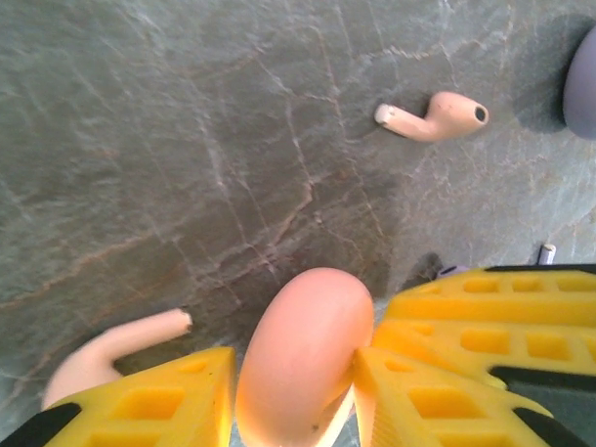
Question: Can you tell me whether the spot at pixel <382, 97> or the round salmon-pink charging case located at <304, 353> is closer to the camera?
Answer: round salmon-pink charging case located at <304, 353>

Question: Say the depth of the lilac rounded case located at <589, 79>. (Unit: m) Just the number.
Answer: 0.144

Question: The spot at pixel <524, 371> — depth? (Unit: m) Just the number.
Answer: 0.077

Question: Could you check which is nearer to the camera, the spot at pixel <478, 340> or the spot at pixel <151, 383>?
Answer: spot at pixel <151, 383>

